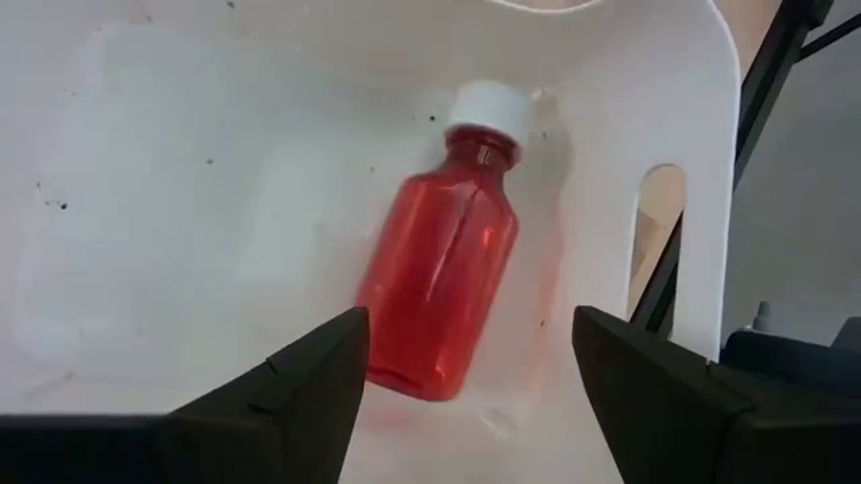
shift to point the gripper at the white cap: Right: 10 millimetres, up: 49 millimetres
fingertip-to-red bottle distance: 40 millimetres
